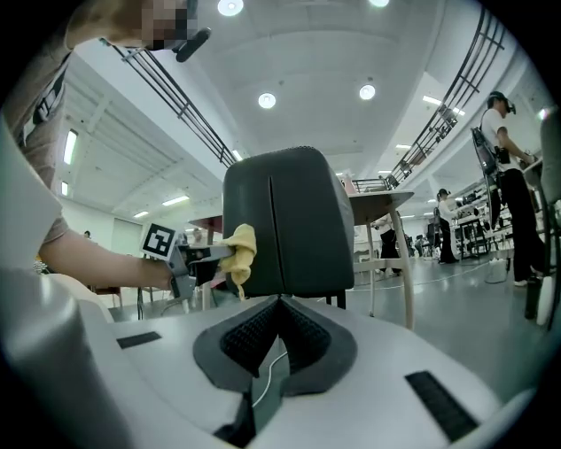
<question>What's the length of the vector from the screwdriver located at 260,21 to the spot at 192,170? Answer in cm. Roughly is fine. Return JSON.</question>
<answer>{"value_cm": null}</answer>
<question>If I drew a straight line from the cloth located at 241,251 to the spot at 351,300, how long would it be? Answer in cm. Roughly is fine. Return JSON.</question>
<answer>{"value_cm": 147}</answer>
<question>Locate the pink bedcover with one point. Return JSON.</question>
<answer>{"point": null}</answer>
